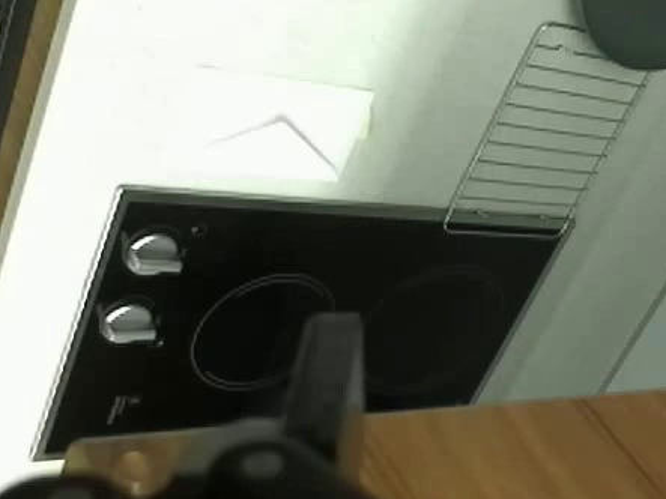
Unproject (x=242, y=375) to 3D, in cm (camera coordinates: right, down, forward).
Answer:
(-7.9, 11.2, 100.6)

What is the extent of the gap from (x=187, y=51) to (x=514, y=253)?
0.43 metres

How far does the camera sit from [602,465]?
13.86 inches

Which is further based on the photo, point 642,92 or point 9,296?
point 642,92

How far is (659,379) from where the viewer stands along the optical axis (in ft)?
3.57

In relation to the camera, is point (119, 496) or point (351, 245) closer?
point (119, 496)

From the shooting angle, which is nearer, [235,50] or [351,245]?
[235,50]

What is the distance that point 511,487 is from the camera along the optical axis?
1.083ft

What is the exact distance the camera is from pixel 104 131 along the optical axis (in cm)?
78.0

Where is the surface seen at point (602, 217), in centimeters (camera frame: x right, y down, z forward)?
(26.8, -3.2, 107.6)

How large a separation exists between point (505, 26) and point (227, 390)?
16.13 inches

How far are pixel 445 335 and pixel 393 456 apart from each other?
2.552 feet

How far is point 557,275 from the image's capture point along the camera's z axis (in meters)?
1.11

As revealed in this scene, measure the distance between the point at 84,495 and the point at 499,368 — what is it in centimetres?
108.8

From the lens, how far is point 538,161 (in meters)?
0.99

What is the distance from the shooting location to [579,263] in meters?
1.10

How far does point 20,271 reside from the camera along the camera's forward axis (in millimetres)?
831
